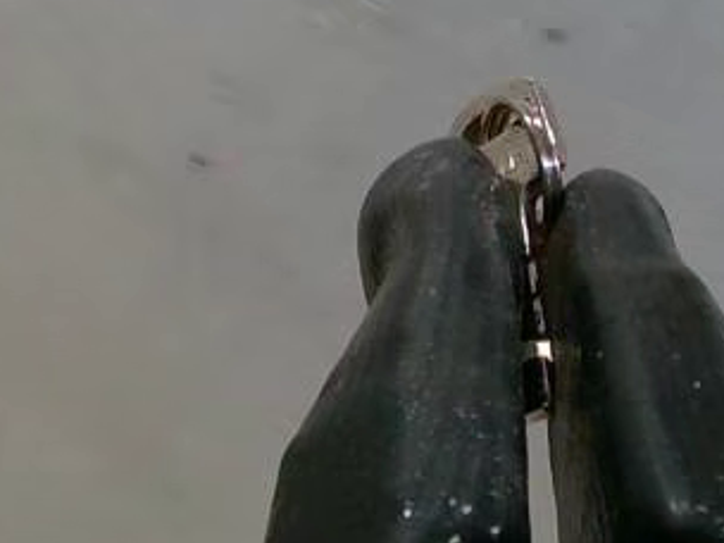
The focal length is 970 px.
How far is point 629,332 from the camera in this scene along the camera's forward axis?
69 mm

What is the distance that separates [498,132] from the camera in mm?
109

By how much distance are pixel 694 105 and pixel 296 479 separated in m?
0.43

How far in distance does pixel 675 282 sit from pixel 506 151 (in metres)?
0.04

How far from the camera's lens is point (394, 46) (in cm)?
53.4

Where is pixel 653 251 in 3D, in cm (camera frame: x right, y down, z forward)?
(2.5, -0.2, 8.0)

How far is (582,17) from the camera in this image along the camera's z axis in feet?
1.56

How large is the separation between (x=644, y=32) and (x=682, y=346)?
1.402 ft

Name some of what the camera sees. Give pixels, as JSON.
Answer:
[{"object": "key ring", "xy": [520, 134]}]

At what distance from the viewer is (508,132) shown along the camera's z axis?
108 millimetres

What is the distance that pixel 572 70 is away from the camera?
1.587ft

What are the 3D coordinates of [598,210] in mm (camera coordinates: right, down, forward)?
(22, -6, 86)

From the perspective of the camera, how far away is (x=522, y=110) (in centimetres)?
10.9

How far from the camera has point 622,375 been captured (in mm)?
66

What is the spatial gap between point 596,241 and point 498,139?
30mm
